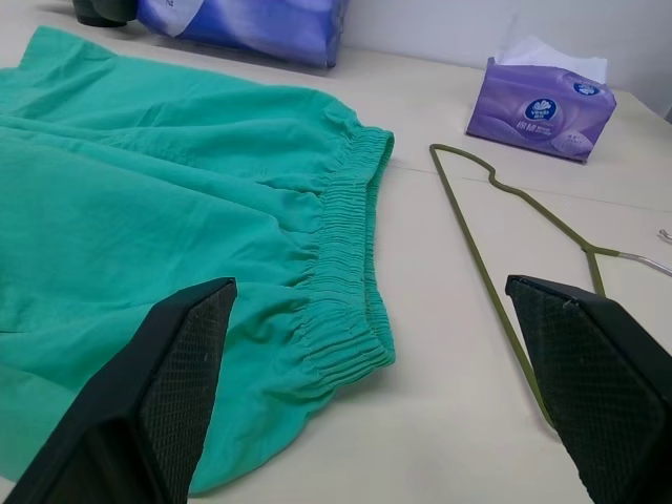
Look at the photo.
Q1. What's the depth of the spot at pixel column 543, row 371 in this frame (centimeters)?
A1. Approx. 8.7 cm

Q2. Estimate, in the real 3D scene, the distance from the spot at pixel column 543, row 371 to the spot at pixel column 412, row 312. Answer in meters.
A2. Approx. 0.129 m

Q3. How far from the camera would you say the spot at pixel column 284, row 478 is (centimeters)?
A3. Approx. 14.5 cm

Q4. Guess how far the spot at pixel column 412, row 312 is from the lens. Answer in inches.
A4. Approx. 8.5 in

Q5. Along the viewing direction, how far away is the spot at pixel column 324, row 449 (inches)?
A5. Approx. 6.1 in

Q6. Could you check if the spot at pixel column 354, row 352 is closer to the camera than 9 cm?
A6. No

